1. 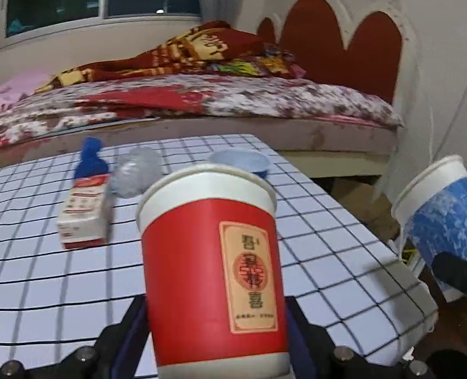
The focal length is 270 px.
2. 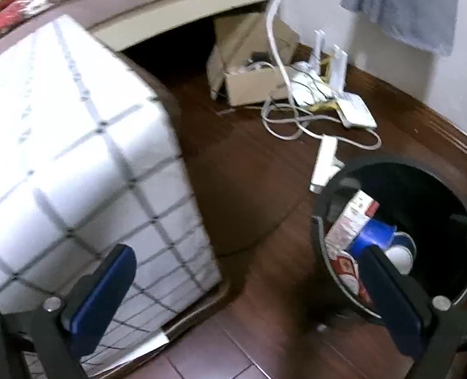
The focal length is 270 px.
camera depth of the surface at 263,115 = 767 millimeters
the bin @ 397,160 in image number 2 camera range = 330 millimeters
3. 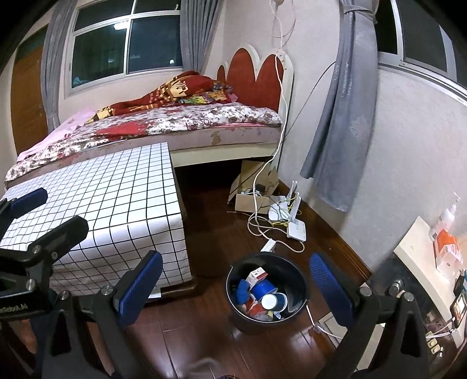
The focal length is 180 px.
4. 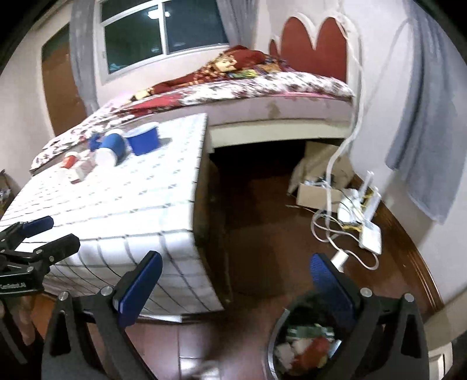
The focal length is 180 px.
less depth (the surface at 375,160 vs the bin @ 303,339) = the bin @ 303,339
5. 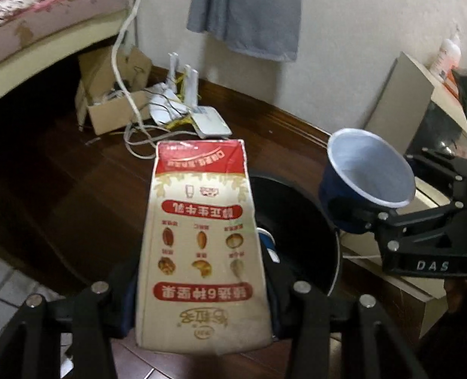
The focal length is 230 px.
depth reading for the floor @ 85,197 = 528 millimeters
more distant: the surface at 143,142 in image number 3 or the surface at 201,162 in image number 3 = the surface at 201,162 in image number 3
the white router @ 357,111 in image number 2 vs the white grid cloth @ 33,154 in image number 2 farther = the white router
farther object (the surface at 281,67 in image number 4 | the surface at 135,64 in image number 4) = the surface at 135,64 in image number 4
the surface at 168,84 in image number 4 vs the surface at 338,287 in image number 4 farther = the surface at 168,84 in image number 4
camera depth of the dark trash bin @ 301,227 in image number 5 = 378 millimeters
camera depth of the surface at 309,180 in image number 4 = 864 millimeters
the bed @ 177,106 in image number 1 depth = 605 millimeters
